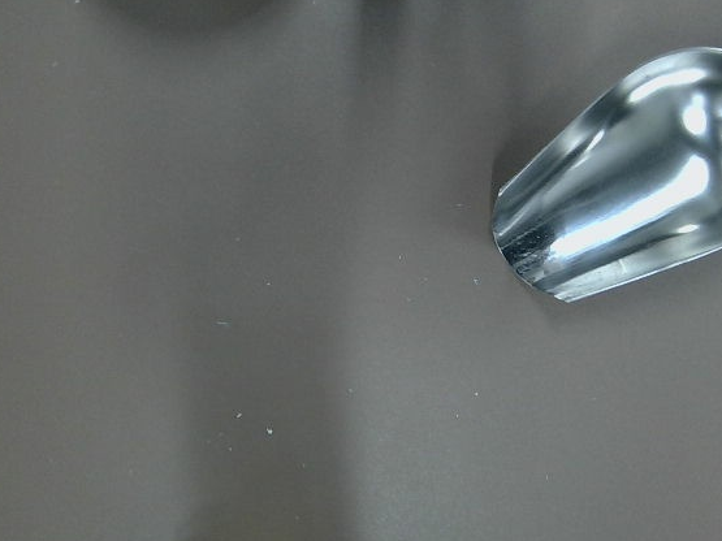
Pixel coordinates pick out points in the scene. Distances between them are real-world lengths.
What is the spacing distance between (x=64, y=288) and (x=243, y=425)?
0.126m

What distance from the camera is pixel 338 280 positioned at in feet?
1.094

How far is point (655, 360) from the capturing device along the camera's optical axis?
0.326 metres

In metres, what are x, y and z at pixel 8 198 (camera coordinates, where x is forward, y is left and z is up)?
(0.341, 0.197, 0.040)

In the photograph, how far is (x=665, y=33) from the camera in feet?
1.042

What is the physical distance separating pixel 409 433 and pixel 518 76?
0.205 meters

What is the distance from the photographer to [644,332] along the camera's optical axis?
32.5 cm

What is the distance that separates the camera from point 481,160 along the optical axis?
0.326m

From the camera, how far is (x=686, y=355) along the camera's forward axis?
12.78 inches

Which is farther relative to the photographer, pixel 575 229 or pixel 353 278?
pixel 353 278

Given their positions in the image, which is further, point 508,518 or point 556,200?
point 508,518

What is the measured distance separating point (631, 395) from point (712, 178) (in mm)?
122

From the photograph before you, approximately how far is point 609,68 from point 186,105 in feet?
0.761

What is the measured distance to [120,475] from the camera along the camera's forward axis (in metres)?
0.345

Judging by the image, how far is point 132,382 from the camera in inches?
13.47

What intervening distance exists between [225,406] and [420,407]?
10.9cm

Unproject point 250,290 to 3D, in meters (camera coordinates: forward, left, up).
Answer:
(0.337, 0.061, -0.011)

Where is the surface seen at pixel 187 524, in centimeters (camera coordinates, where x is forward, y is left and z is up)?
(34.5, 9.8, -14.4)

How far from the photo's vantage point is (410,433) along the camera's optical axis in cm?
33.5

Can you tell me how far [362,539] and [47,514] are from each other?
0.589 feet
